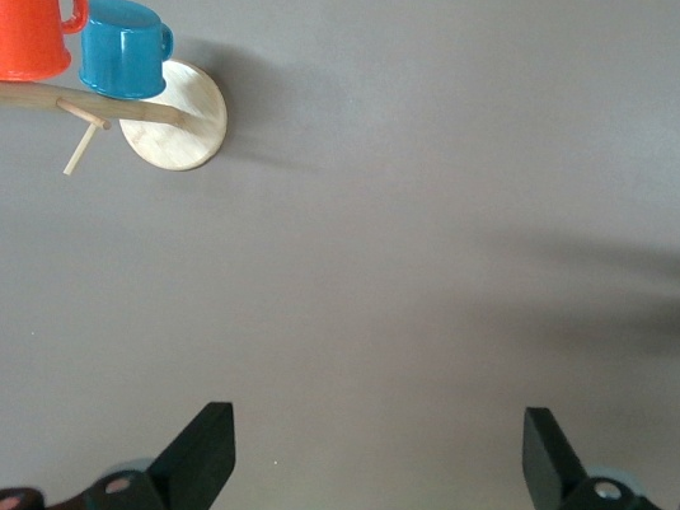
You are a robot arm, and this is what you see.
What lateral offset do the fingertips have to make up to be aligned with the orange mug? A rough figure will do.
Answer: Left by 0.25 m.
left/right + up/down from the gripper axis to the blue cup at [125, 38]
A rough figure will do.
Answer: Left by 0.25 m, up by 0.22 m.
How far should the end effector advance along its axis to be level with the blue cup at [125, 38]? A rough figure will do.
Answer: 0.29 m.
